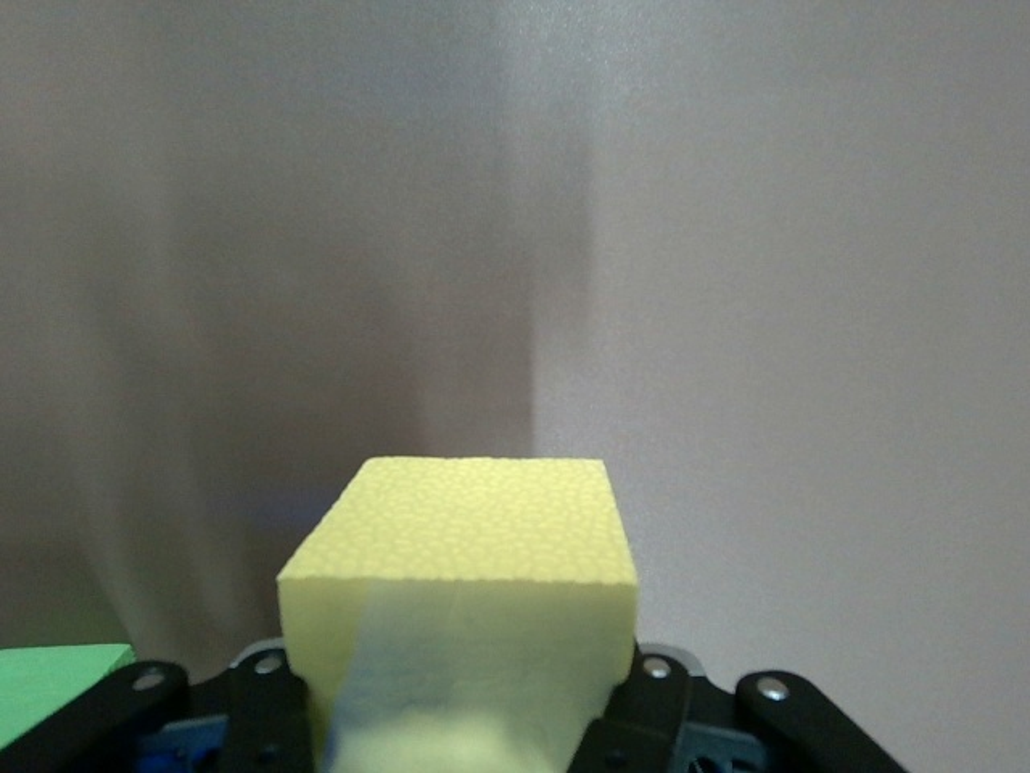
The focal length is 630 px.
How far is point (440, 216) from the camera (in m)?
0.220
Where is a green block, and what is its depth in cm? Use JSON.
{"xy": [41, 677], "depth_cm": 23.8}
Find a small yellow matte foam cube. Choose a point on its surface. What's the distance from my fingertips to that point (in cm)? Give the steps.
Where the fingertips would meet: pixel (480, 629), depth ~ 16.4 cm
Small yellow matte foam cube: pixel (459, 596), depth ~ 10.1 cm
Forward = object depth - fingertip depth = 10.1 - 16.4 = -6.3 cm
Right of the fingertips ~ 0.1 cm
Down from the fingertips ~ -2.9 cm
Distance = sqrt(forward**2 + right**2 + down**2) = sqrt((-6.3)**2 + 0.1**2 + (-2.9)**2) = 6.9 cm
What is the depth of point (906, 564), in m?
0.257
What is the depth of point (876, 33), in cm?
20.9
